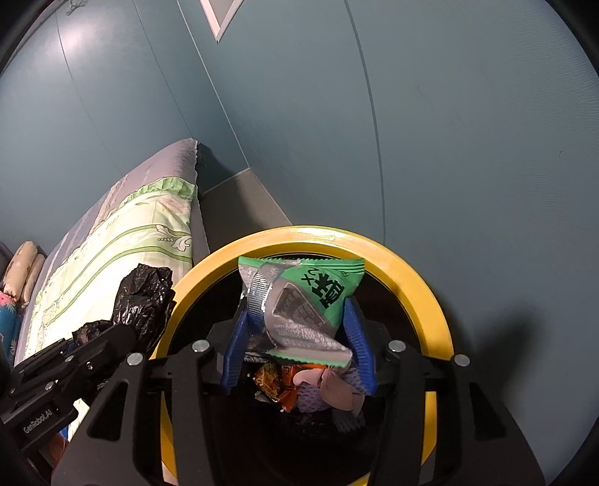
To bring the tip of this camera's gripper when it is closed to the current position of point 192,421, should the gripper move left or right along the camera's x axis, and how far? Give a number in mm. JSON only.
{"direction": "left", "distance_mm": 28}

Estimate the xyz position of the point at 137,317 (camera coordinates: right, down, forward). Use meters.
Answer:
(-0.094, 0.044, 0.105)

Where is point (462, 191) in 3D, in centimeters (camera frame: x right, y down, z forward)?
(12.0, -3.8, 13.4)

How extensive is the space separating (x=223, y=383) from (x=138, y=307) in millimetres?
86

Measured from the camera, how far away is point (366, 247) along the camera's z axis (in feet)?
0.602

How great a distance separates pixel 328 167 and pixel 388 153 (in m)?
0.166

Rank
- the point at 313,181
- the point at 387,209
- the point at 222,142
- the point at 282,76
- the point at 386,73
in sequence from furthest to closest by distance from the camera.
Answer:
the point at 222,142 > the point at 313,181 > the point at 282,76 > the point at 387,209 > the point at 386,73

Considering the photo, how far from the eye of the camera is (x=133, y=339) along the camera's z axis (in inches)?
3.92

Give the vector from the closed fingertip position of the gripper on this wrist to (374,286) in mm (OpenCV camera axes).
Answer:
(64, 1, 58)

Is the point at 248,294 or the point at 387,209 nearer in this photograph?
the point at 248,294

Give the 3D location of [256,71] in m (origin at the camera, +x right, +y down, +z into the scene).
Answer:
(-0.093, -0.378, 0.396)

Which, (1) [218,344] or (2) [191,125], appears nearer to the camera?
(1) [218,344]

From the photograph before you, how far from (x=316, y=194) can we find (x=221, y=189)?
1.229 meters

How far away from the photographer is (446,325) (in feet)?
0.396

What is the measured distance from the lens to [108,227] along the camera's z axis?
0.491 metres

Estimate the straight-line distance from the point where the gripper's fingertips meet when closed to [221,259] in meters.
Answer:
0.127

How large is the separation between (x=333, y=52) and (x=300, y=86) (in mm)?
120

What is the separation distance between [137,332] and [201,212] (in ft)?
4.732

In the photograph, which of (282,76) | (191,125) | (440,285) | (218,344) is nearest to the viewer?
(218,344)

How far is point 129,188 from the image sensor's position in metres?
0.869

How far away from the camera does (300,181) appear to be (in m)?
0.568

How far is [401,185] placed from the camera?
206mm

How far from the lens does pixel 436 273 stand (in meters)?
0.213

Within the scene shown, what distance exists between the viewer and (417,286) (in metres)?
0.147

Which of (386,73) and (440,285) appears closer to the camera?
(386,73)

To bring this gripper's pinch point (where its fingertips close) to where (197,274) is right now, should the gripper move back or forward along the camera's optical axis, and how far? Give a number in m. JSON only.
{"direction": "forward", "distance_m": 0.091}

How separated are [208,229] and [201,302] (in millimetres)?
1136
